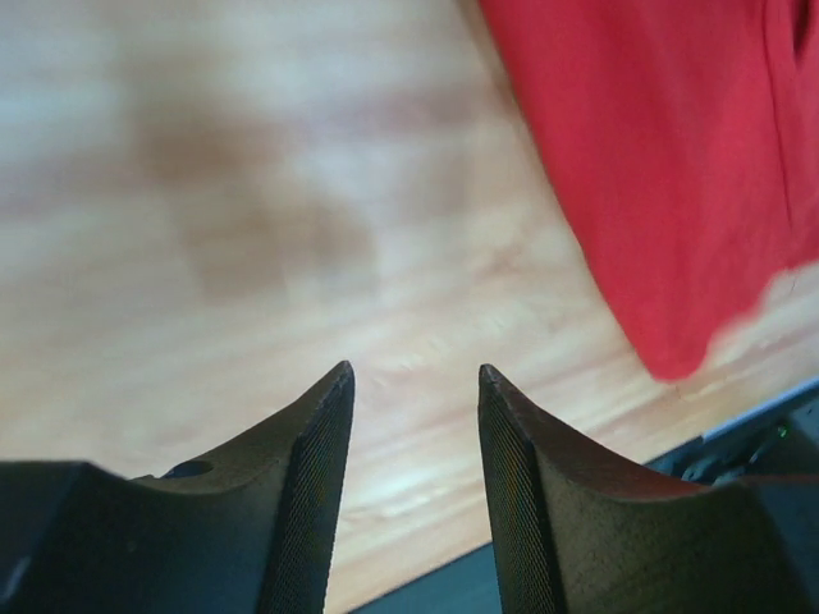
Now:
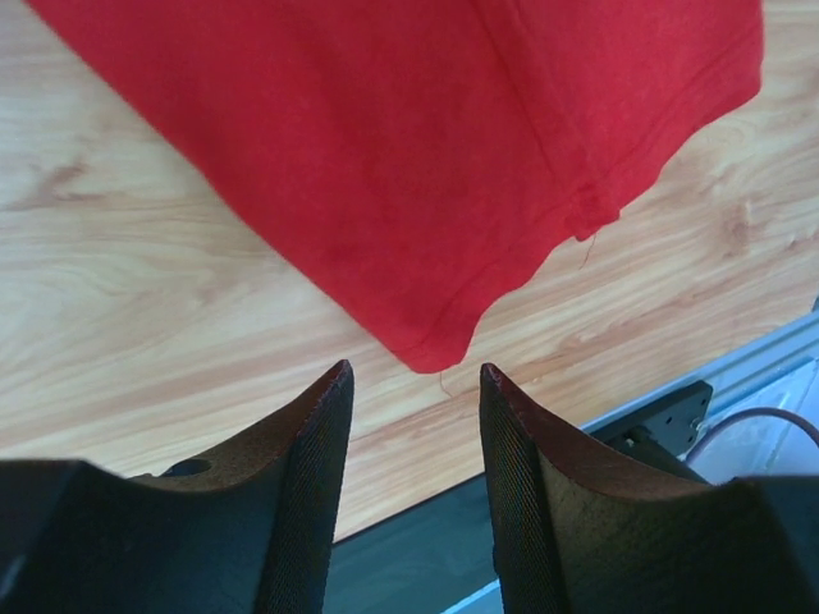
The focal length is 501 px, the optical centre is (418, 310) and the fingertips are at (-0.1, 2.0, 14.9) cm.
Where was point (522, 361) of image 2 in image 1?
[718, 365]
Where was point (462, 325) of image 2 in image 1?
[701, 343]
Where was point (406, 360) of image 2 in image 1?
[653, 370]
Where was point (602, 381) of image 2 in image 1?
[762, 379]
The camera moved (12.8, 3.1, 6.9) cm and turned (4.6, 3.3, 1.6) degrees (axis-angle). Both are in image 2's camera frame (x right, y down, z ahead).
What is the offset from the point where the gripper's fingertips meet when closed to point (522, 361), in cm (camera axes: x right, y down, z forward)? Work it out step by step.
Match in image 1: (718, 365)
Lens distortion: small
Corrected for the turn = (718, 365) rotated by (-4.6, -3.3, -1.6) degrees = (685, 396)
Shift in x = 685 - 522 = 163 px
Pixels from centre = 685 - 418 = 267 px
Depth = (focal length · move right - pixels from centre · move ahead) / shift = (501 · 12.8 - 267 · 6.9) / 163 = (6412.8 - 1842.3) / 163 = 4570.5 / 163 = 28.0 cm
Right of the camera = (x - centre x) · depth / focal length = (522 - 418) · 28.0 / 501 = 5.8 cm
Down from the camera = (y - centre y) · depth / focal length = (361 - 310) · 28.0 / 501 = 2.9 cm
Offset = (right, down, depth) - fingertips = (5.8, 2.9, 28.0) - (-0.1, 2.0, 14.9) = (5.9, 0.9, 13.1) cm
Between the fingers? no
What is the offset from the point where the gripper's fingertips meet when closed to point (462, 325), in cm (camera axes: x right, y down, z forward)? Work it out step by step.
Match in image 1: (701, 343)
Lens distortion: small
Corrected for the turn = (701, 343) rotated by (-4.6, -3.3, -1.6) degrees = (667, 375)
Shift in x = 667 - 462 = 205 px
Pixels from centre = 667 - 418 = 249 px
Depth = (focal length · move right - pixels from centre · move ahead) / shift = (501 · 12.8 - 249 · 6.9) / 205 = (6412.8 - 1718.1) / 205 = 4694.7 / 205 = 22.9 cm
Right of the camera = (x - centre x) · depth / focal length = (462 - 418) · 22.9 / 501 = 2.0 cm
Down from the camera = (y - centre y) · depth / focal length = (325 - 310) · 22.9 / 501 = 0.7 cm
Offset = (right, down, depth) - fingertips = (2.0, 0.7, 22.9) - (-0.1, 2.0, 14.9) = (2.1, -1.3, 8.0) cm
Between the fingers? no
